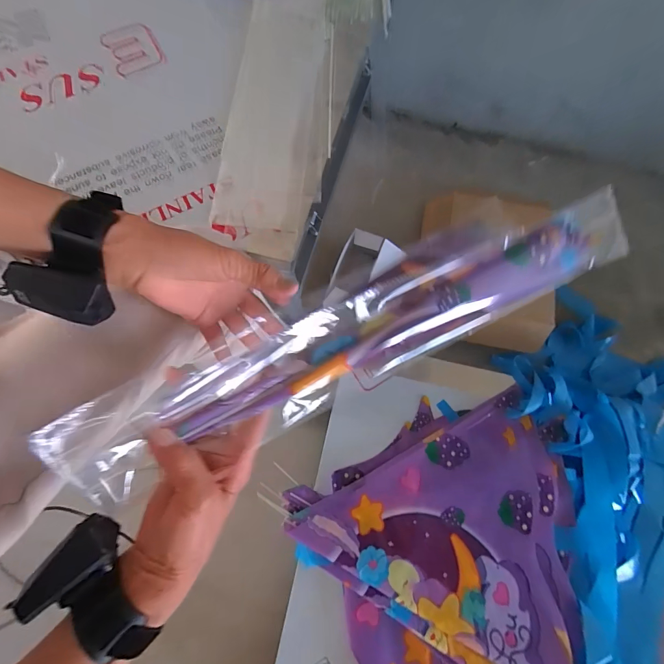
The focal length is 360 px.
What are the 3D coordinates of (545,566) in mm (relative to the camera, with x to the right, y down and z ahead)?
(379, 416, 645)

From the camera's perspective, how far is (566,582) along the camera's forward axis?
2.092 ft

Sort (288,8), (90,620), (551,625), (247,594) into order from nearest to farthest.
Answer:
1. (90,620)
2. (288,8)
3. (551,625)
4. (247,594)

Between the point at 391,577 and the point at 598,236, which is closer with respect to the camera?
the point at 598,236

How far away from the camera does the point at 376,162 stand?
1.05m

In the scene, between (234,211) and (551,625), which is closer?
(234,211)

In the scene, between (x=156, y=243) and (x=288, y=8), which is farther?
(x=288, y=8)

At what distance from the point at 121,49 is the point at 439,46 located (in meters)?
0.67

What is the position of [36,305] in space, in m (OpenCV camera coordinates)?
(-0.214, -0.020, 0.263)

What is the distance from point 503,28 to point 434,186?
0.37 metres

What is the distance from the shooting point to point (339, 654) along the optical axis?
0.62m

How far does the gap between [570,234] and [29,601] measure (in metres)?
0.61

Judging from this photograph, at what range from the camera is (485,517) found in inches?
25.95

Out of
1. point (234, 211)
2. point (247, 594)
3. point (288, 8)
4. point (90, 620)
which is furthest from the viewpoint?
point (247, 594)

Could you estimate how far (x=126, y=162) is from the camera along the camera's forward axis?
478 mm

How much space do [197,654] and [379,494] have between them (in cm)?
53.6

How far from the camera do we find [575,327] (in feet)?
2.92

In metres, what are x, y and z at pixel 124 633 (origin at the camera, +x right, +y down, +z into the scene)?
(-0.141, 0.205, 0.247)

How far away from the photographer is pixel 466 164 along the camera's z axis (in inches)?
41.55

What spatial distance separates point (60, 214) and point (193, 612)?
882mm

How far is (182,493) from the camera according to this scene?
0.858 ft

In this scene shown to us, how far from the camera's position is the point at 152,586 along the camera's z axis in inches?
10.20

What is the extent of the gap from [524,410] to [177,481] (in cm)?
68.1
